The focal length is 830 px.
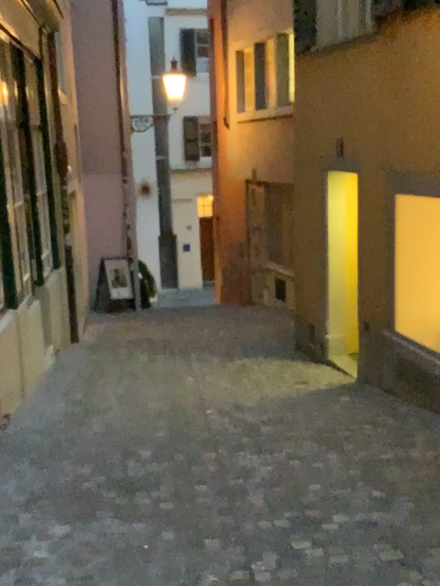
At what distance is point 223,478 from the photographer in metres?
4.46

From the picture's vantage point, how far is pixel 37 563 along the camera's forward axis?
10.8 feet

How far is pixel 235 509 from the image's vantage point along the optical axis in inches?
157

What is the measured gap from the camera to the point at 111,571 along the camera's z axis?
127 inches

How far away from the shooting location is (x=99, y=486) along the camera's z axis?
4333 millimetres

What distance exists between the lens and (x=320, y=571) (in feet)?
10.6

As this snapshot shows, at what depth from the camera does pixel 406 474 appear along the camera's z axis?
4.42m
